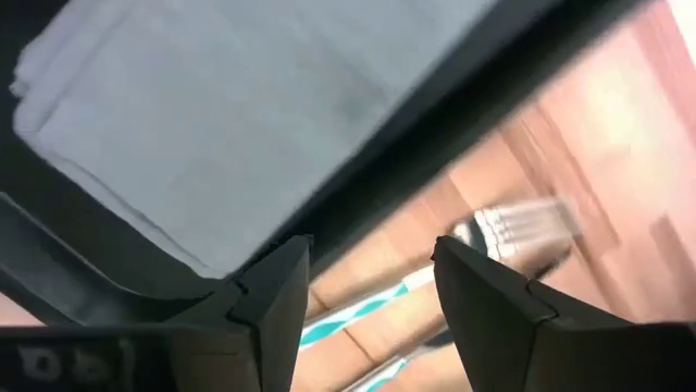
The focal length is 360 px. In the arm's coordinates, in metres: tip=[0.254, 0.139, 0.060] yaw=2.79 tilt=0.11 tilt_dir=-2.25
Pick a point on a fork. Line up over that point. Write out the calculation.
Fork: pixel (522, 222)
Spot straight below the gripper: (363, 198)
Gap right in the picture ≈ 0.089 m
Gap up in the picture ≈ -0.019 m
Picture right, in the arm's axes = (cos(yaw), sin(yaw)) = (cos(2.79), sin(2.79)) = (-0.939, 0.344)
Picture up, in the arm's axes = (-sin(yaw), cos(yaw)) = (-0.344, -0.939)
Move = gap right × picture right + gap up × picture up = 0.089 × (-0.939, 0.344) + (-0.019) × (-0.344, -0.939) = (-0.077, 0.048) m
Target = tip + move = (0.254, 0.139) + (-0.077, 0.048) = (0.177, 0.187) m
Distance to move = √((-0.077)² + 0.048²) = 0.091 m
Lined up before moving (within 0.02 m)? 0.091 ≥ 0.02, so no
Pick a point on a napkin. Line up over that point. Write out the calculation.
Napkin: pixel (240, 100)
Spot straight below the gripper: (363, 198)
Gap right in the picture ≈ -0.055 m
Gap up in the picture ≈ 0.046 m
Picture right, in the arm's axes = (cos(yaw), sin(yaw)) = (cos(2.79), sin(2.79)) = (-0.939, 0.344)
Picture up, in the arm's axes = (-sin(yaw), cos(yaw)) = (-0.344, -0.939)
Move = gap right × picture right + gap up × picture up = -0.055 × (-0.939, 0.344) + 0.046 × (-0.344, -0.939) = (0.036, -0.062) m
Target = tip + move = (0.254, 0.139) + (0.036, -0.062) = (0.290, 0.077) m
Distance to move = √(0.036² + (-0.062)²) = 0.072 m
Lined up before moving (within 0.02 m)? 0.072 ≥ 0.02, so no
